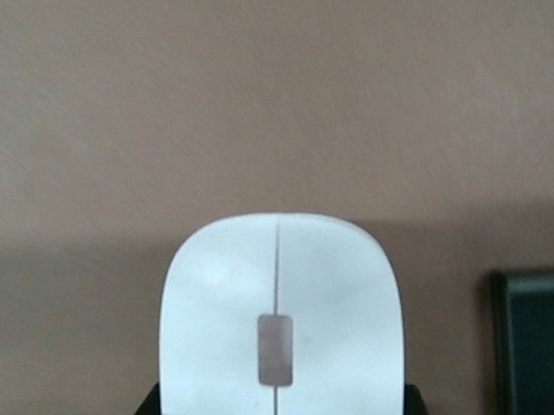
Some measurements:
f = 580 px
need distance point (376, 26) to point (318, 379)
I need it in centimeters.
Roughly 10.0 centimeters.

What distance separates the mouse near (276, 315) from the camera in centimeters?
Its depth is about 13.1 centimeters.

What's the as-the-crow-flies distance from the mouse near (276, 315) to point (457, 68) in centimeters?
Approximately 8.9 centimeters.

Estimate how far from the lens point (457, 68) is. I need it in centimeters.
About 16.4 centimeters.

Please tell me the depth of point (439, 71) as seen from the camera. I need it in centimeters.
About 16.4 centimeters from the camera.

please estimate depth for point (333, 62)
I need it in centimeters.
Looks like 16.8 centimeters.

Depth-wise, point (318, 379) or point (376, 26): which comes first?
point (318, 379)

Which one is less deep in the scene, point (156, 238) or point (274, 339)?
Point (274, 339) is closer.

